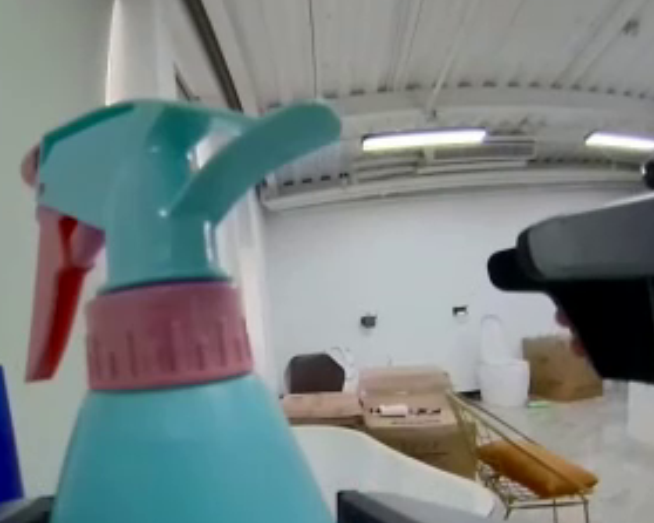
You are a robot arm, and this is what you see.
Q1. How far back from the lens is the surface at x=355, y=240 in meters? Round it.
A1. The depth of the surface at x=355, y=240 is 3.9 m.

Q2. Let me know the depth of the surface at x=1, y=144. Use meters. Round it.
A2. The surface at x=1, y=144 has a depth from the camera of 0.5 m.

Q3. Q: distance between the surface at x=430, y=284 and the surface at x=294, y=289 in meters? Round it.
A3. The surface at x=430, y=284 and the surface at x=294, y=289 sit about 1.4 m from each other.

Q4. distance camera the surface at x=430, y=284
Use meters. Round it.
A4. The distance from the camera to the surface at x=430, y=284 is 3.9 m.

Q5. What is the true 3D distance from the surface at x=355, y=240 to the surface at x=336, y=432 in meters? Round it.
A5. The real-world distance between the surface at x=355, y=240 and the surface at x=336, y=432 is approximately 2.7 m.

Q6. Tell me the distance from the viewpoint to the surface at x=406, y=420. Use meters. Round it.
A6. In camera coordinates, the surface at x=406, y=420 has a depth of 1.6 m.

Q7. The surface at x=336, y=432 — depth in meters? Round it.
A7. The range from the camera to the surface at x=336, y=432 is 1.4 m.

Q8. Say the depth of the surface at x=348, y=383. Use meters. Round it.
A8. The estimated depth of the surface at x=348, y=383 from the camera is 2.3 m.

